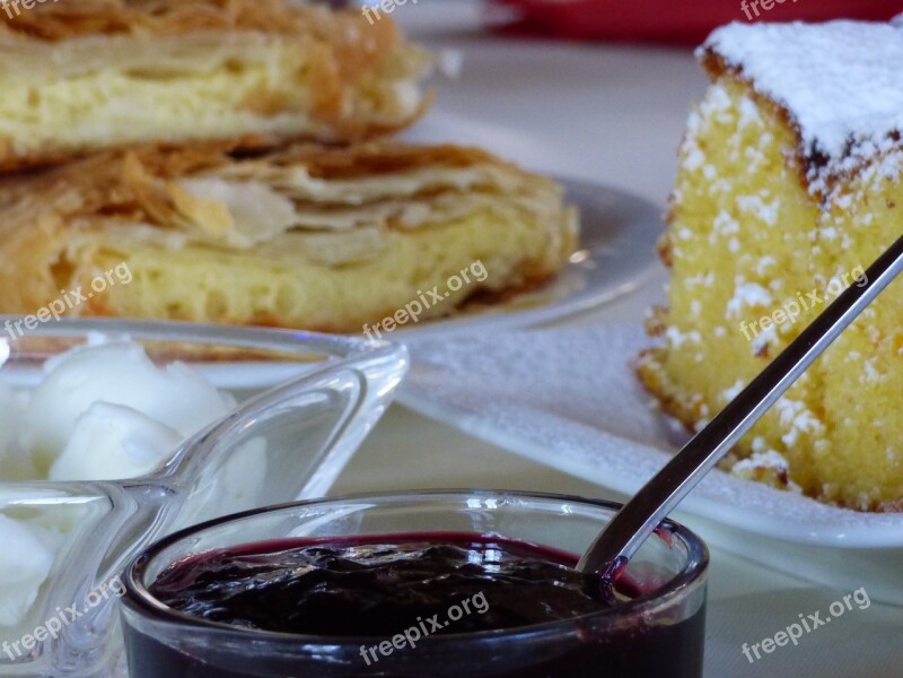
Q1. The length of the glass rim at (615, 611) is what? A rough figure will do. Write numbers in words.
A1. Seven centimetres.

Q2. How far is the glass rim at (615, 611) from where the picture was taken? A rough figure will do. Write numbers in words.
A2. Twenty-three centimetres.

